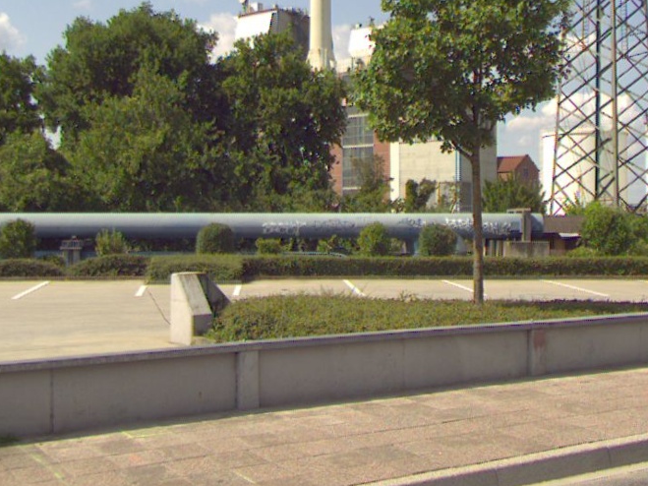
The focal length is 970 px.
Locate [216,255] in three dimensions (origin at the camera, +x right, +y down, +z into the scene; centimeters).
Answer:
(-265, 29, 2368)

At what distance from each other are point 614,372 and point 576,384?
822 millimetres

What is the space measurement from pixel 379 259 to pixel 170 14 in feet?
166

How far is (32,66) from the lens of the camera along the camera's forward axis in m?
76.8

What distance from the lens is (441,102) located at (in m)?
10.3

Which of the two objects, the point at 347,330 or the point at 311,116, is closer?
the point at 347,330

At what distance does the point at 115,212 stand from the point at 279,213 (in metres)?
6.26

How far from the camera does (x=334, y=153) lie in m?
71.3

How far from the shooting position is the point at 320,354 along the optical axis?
767 cm

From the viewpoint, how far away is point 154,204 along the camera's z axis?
4014cm

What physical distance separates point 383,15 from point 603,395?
5.63m

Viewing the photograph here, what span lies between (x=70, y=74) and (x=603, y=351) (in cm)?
6023

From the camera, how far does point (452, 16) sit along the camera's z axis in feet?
34.2

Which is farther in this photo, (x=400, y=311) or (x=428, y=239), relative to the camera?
(x=428, y=239)

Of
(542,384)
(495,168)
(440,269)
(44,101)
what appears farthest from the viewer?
(495,168)

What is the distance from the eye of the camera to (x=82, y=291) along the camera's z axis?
63.6ft

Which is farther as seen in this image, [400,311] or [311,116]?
[311,116]

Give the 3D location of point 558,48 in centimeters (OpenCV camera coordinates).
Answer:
(253, -203, 1063)

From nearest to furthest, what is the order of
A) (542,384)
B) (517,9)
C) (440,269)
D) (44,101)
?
(542,384) → (517,9) → (440,269) → (44,101)

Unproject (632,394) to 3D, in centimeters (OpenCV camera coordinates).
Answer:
(244, 116, 791)

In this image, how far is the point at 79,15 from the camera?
233 feet

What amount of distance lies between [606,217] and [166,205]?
20.0 m

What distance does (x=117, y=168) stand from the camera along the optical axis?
40.1 meters
